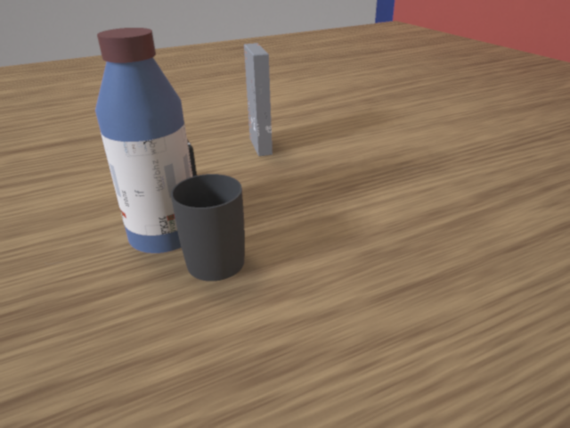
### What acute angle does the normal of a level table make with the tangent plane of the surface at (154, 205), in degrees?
around 0°

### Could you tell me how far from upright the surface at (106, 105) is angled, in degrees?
around 25°

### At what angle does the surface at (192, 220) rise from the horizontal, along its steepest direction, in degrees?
around 90°

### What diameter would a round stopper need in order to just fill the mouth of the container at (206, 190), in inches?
around 1.6 inches

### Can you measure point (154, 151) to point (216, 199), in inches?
around 2.0 inches

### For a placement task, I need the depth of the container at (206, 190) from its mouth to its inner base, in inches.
around 2.1 inches

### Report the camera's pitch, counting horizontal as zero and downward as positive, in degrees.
around 33°

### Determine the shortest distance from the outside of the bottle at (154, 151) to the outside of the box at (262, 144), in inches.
around 4.5 inches

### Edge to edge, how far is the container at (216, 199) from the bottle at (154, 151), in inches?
around 0.4 inches

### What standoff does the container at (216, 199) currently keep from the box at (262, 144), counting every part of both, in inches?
around 5.5 inches

